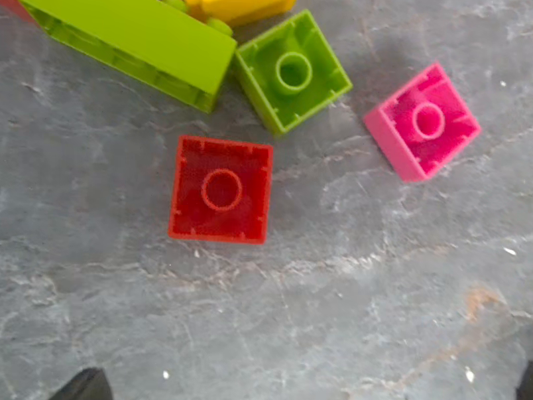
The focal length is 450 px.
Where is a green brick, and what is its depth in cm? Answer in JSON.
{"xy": [97, 12], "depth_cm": 13.6}
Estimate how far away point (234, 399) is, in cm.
16.5
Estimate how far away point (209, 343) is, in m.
0.17
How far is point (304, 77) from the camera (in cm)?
16.4
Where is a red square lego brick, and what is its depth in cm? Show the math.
Position in the image: (225, 170)
Edges: (174, 186), (268, 196)
Size in pixels = √((268 - 174)² + (196 - 186)²) = 95 px
Actual size ≈ 3.2 cm
Depth = focal length × actual size / size in pixels = 450 × 3.2 / 95 = 15.2 cm
